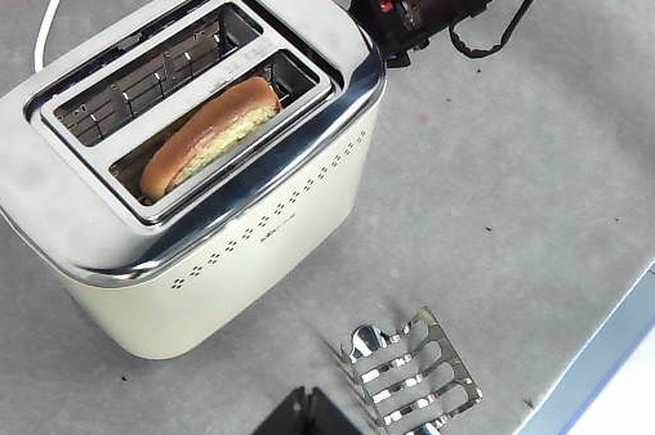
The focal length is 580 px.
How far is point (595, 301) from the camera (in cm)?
52.3
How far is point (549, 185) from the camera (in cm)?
56.5
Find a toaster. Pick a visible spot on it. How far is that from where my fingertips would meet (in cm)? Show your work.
Where the fingertips would meet: at (310, 429), depth ≈ 12.3 cm
Toaster: at (163, 269), depth ≈ 31.8 cm
Forward = object depth - fingertip depth = 31.8 - 12.3 = 19.5 cm
Right of the fingertips ≈ -7.9 cm
Down from the fingertips ≈ -4.0 cm
Distance = sqrt(forward^2 + right^2 + down^2) = sqrt(19.5^2 + (-7.9)^2 + (-4.0)^2) = 21.4 cm
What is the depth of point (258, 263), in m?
0.422
